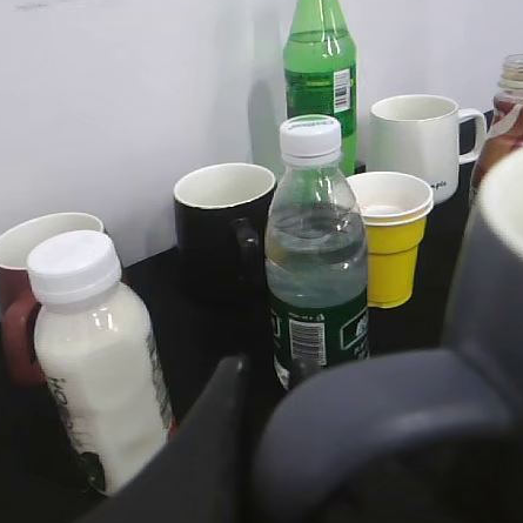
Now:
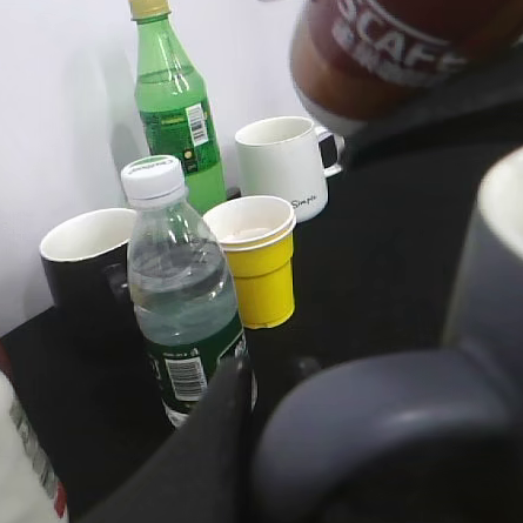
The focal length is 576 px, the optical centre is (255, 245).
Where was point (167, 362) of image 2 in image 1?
[290, 322]
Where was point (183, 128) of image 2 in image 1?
[327, 93]
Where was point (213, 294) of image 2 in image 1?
[348, 264]
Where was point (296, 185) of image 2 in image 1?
[427, 167]
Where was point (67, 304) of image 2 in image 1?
[191, 248]
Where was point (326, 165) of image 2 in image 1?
[462, 151]
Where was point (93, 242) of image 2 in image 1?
[224, 193]
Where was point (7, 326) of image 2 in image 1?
[130, 258]
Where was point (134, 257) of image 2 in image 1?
[276, 213]
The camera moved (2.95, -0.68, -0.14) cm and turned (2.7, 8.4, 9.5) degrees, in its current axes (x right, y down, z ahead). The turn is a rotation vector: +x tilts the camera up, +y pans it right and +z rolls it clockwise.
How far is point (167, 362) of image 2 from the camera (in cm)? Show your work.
In image 1: (290, 322)
Lens distortion: small
Corrected for the turn = (290, 322) rotated by (-2.7, -8.4, -9.5) degrees = (220, 350)
Disparity in x = 220 - 167 = 53 px
Pixels from centre = 220 - 255 = -35 px
Depth = (focal length · move right - pixels from centre · move ahead) / disparity = (576 · 2.95 - (-35) · (-0.14)) / 53 = (1699.2 - 4.9) / 53 = 1694.3 / 53 = 32.0 cm
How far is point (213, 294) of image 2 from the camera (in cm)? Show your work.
In image 1: (348, 264)
Lens distortion: small
Corrected for the turn = (348, 264) rotated by (-2.7, -8.4, -9.5) degrees = (267, 282)
Disparity in x = 267 - 213 = 54 px
Pixels from centre = 267 - 255 = 12 px
Depth = (focal length · move right - pixels from centre · move ahead) / disparity = (576 · 2.95 - 12 · (-0.14)) / 54 = (1699.2 - (-1.68)) / 54 = 1700.88 / 54 = 31.5 cm
